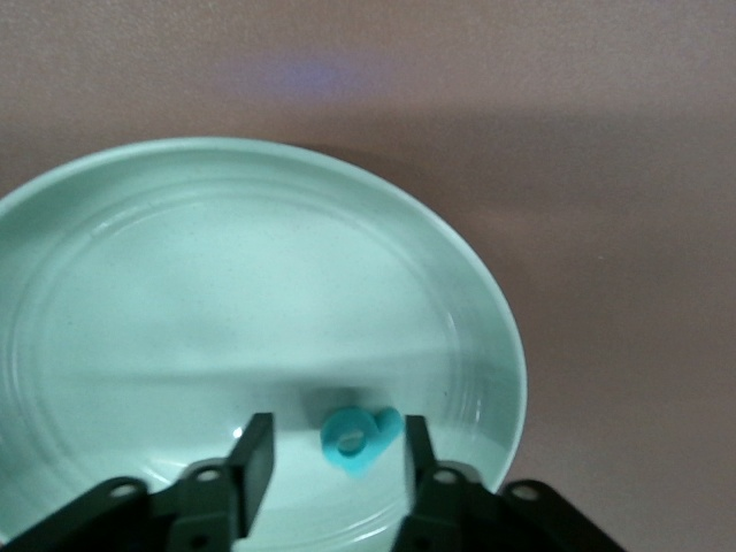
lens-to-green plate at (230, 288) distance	0.153 m
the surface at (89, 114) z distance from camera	0.132 m
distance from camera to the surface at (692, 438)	0.207 m
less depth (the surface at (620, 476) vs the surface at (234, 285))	The surface at (234, 285)
